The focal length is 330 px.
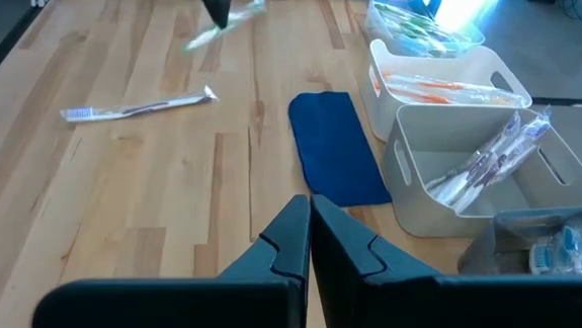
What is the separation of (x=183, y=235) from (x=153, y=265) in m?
0.04

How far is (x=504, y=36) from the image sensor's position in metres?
2.40

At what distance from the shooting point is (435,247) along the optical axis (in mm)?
368

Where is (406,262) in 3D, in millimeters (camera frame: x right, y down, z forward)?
(22, 19, 64)

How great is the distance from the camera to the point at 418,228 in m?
0.36

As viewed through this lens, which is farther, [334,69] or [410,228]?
[334,69]

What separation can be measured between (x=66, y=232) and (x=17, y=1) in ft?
1.64

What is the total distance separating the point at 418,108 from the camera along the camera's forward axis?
1.285ft

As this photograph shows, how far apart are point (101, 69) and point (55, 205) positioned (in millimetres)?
233

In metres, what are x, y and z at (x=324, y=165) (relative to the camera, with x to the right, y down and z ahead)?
(0.042, 0.002, 0.416)

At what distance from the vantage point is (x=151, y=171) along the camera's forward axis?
15.14 inches

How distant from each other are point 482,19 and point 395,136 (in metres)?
2.78

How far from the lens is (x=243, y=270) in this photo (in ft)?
0.20

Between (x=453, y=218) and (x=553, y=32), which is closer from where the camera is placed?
(x=453, y=218)

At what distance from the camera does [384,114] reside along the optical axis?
426 mm

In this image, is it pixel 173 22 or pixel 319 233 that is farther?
pixel 173 22

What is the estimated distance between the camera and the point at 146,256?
0.32 m

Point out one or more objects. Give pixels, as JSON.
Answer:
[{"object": "toothbrush", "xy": [228, 21]}]
